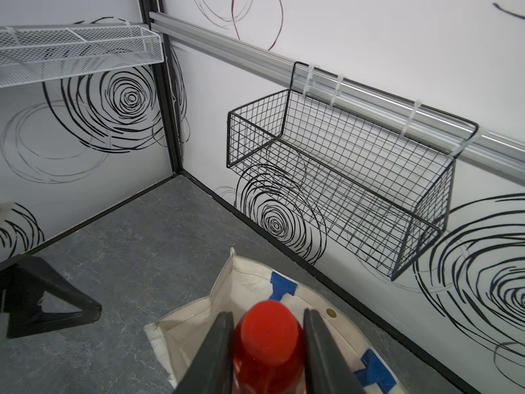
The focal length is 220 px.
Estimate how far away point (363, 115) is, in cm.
32.6
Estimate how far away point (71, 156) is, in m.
0.552
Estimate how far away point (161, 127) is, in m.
0.710
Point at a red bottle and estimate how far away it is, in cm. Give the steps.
Location: (270, 353)
Edges: (233, 347), (304, 347)
Apparent size = 304 - 233 = 71 px
Real size ≈ 2.5 cm
Distance = focal length × real size / apparent size = 220 × 2.5 / 71 = 7.7 cm
